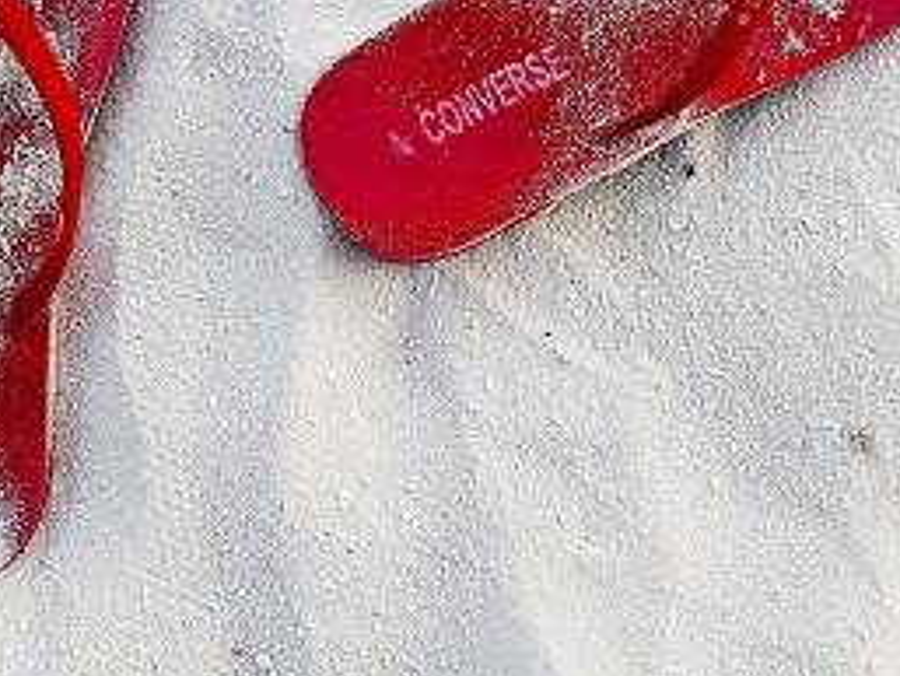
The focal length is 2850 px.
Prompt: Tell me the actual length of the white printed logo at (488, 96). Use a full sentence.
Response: The estimated length of the white printed logo at (488, 96) is 6.2 cm.

